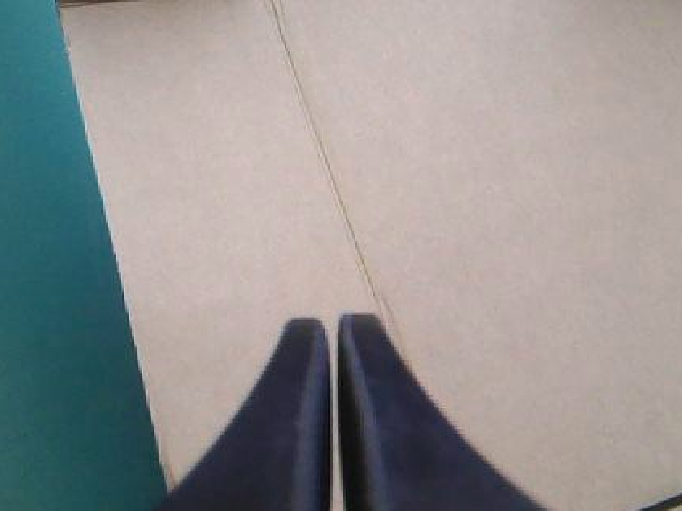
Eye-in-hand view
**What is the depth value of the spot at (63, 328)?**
0.423 m

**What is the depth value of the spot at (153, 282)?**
0.280 m

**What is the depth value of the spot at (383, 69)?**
0.320 m

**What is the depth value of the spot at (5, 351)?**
0.418 m

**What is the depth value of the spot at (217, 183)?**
0.296 m

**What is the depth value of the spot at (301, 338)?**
0.108 m

